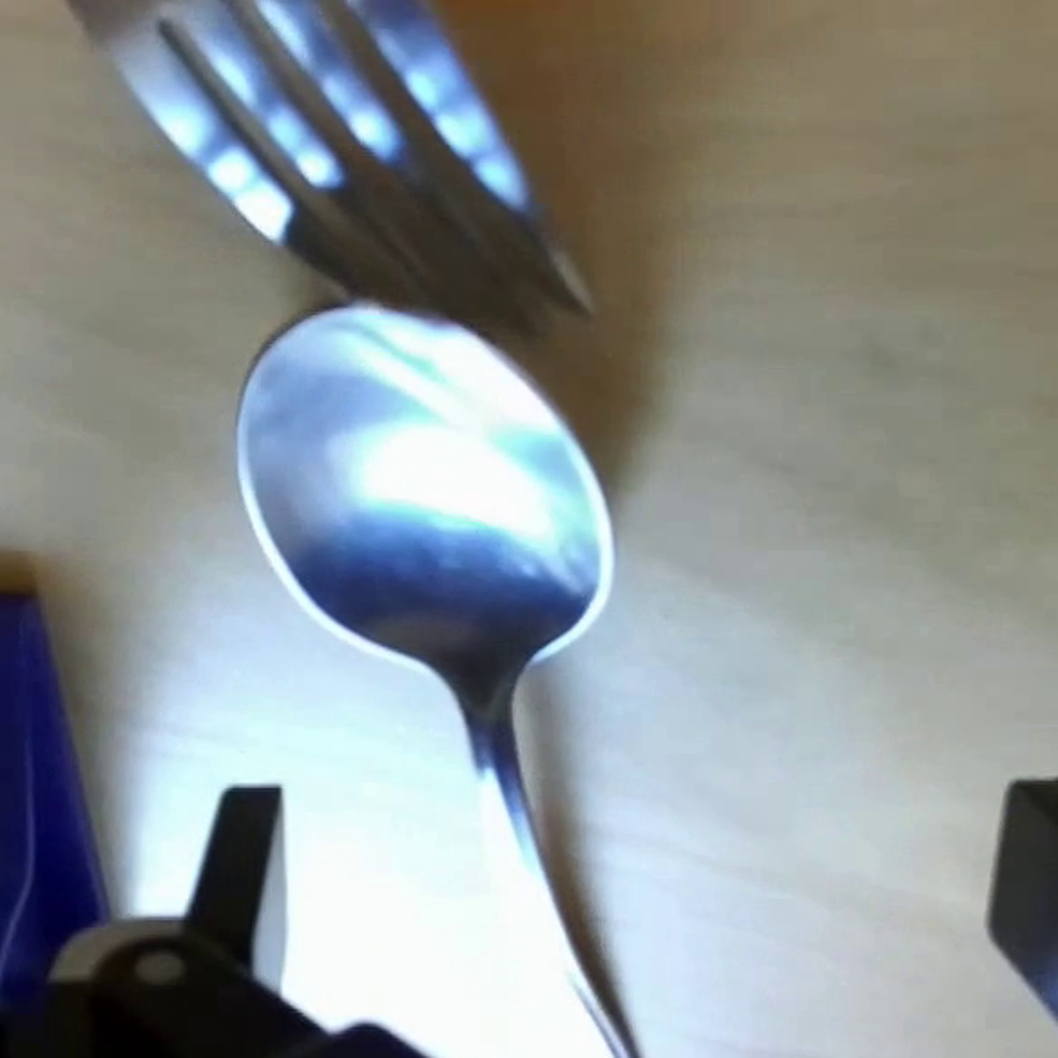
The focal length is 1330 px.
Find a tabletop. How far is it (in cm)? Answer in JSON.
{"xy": [955, 542], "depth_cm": 16.2}
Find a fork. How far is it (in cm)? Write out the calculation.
Pixel: (339, 144)
Edges: (246, 218), (456, 60)
Apparent size = √((456 - 246)² + (218 - 60)²) = 263 px
Real size ≈ 2.5 cm
Depth = focal length × real size / apparent size = 1330 × 2.5 / 263 = 12.6 cm
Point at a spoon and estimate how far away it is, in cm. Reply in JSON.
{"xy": [439, 542], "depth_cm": 16.2}
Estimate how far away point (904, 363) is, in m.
0.147
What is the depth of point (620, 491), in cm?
16.4
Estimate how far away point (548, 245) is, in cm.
13.8
